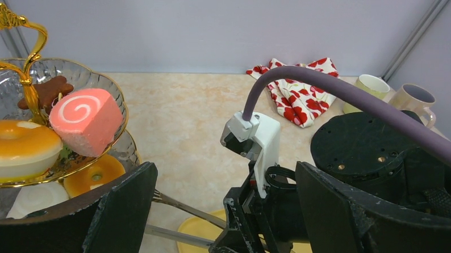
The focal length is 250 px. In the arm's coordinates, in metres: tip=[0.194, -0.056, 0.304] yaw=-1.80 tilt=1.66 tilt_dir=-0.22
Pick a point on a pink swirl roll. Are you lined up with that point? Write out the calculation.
Pink swirl roll: pixel (86, 116)
Spot straight below the gripper: below the picture
Offset right in the picture ≈ -0.118 m
Offset up in the picture ≈ 0.071 m
Picture right, in the arm's axes = (cos(yaw), sin(yaw)) = (cos(-1.80), sin(-1.80)) = (-0.227, -0.974)
Picture up, in the arm's axes = (-sin(yaw), cos(yaw)) = (0.974, -0.227)
Move = offset right * picture right + offset up * picture up = -0.118 * (-0.227, -0.974) + 0.071 * (0.974, -0.227) = (0.096, 0.099) m
Goal = tip + move = (0.194, -0.056) + (0.096, 0.099) = (0.290, 0.043) m
Length of the move = sqrt(0.096^2 + 0.099^2) = 0.138 m
Lined up (within 0.02 m)? 0.138 >= 0.02, so no
